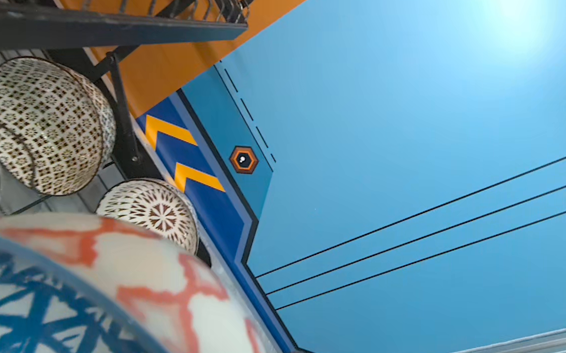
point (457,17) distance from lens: 40.9 centimetres.
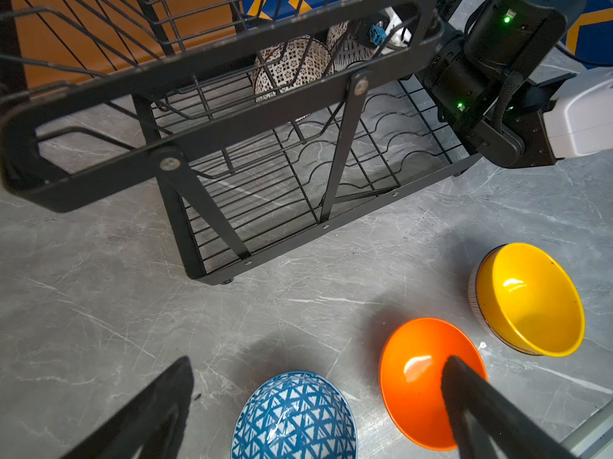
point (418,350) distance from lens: 29.2 centimetres.
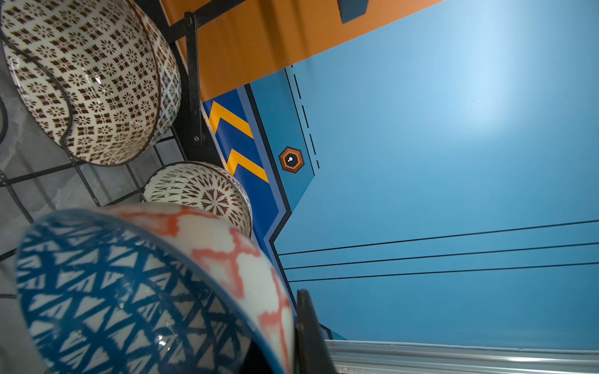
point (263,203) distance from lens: 42.8 centimetres.
